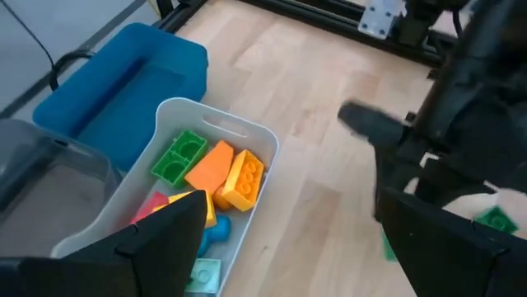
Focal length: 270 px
Where should a text box go to avoid covering the green studded block @ x=179, y=156, right or left? Answer: right
Would the NumPy slice img[:, img.shape[1] // 2:] include the green studded block @ x=179, y=156? Answer: no
